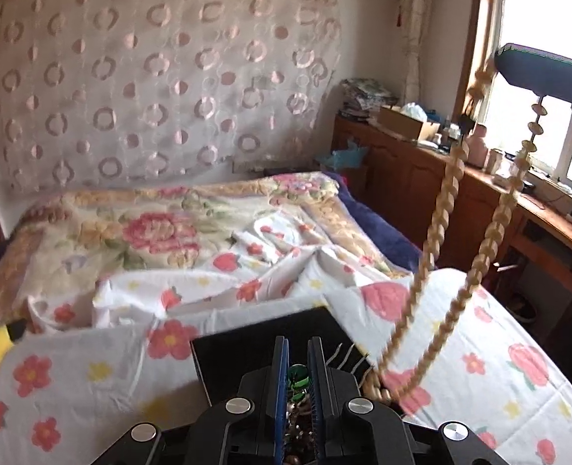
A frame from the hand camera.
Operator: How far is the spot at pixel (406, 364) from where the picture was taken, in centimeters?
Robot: 28.8
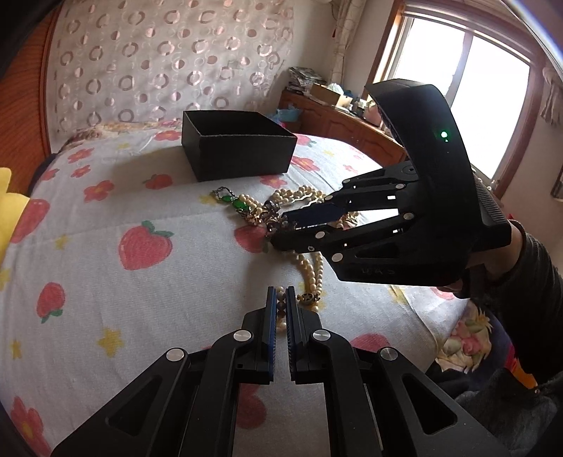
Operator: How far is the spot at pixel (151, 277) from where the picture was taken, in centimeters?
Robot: 13.5
